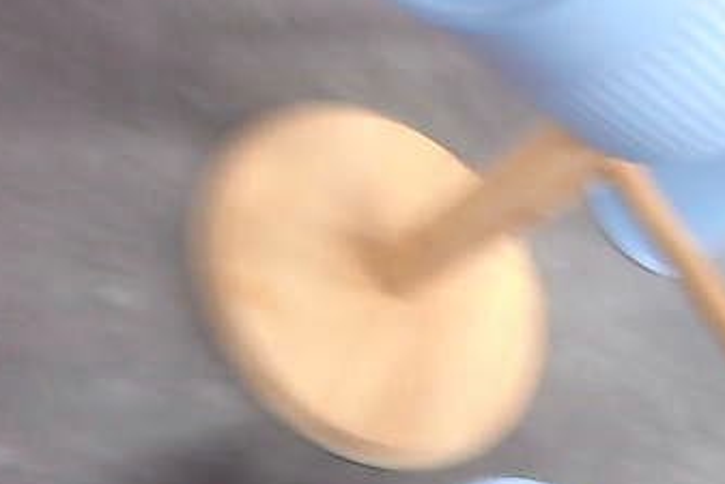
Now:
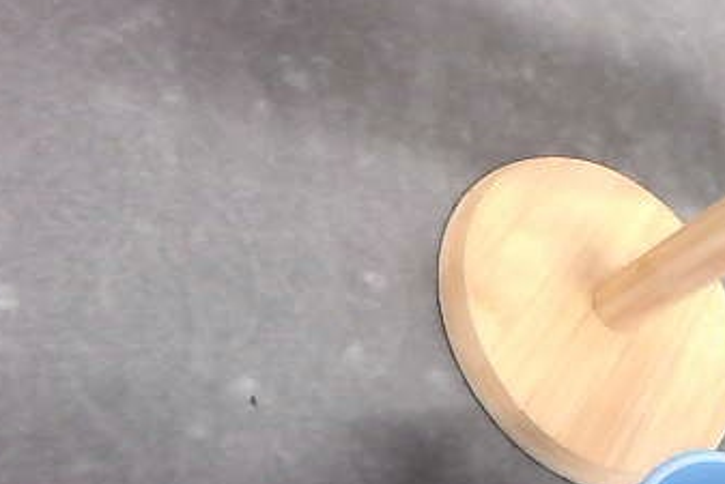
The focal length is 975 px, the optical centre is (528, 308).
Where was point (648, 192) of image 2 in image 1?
[424, 137]
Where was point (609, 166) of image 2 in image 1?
[375, 111]
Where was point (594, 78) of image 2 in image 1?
[346, 1]
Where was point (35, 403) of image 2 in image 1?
out of view
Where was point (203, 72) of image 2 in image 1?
out of view
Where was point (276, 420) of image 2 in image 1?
out of view
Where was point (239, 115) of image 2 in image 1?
out of view
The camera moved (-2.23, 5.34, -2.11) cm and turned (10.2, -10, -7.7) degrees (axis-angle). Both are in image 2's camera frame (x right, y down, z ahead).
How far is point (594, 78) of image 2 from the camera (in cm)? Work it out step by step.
In image 1: (346, 1)
Lens distortion: small
With the camera's turn undone = (346, 1) rotated by (-10.2, 10, 7.7) degrees = (551, 177)
Parallax in y = 177 - 78 = 99 px
Pixels from centre = 177 - 308 = -131 px
Depth = (focal length × move down - pixels from centre × move ahead) / parallax = (975 × 5.34 - (-131) × (-2.11)) / 99 = (5206.5 - 276.41) / 99 = 4930.09 / 99 = 49.8 cm
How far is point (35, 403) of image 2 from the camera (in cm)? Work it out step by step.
In image 1: out of view, so can't triangulate
Depth ≈ 28.6 cm
